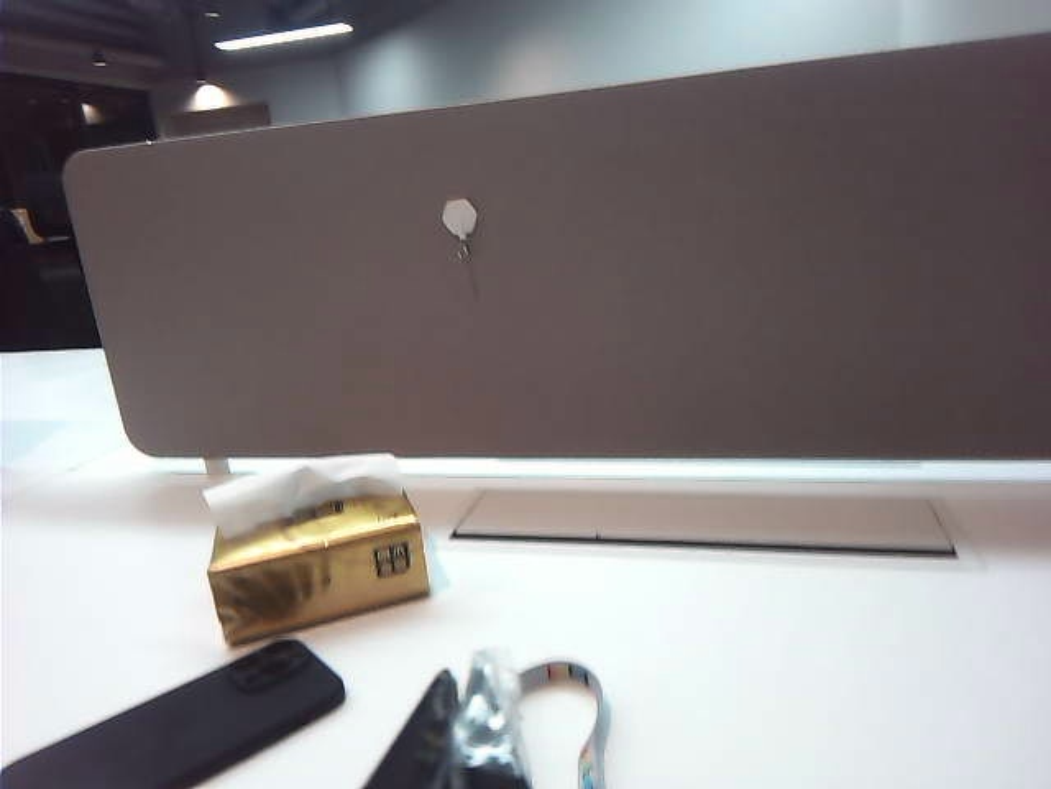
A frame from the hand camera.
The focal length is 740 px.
The physical width of the box comes out to 7 cm.
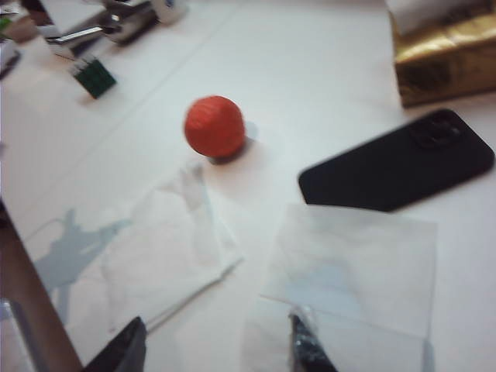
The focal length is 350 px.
The physical width of the red ball comes out to 7 cm.
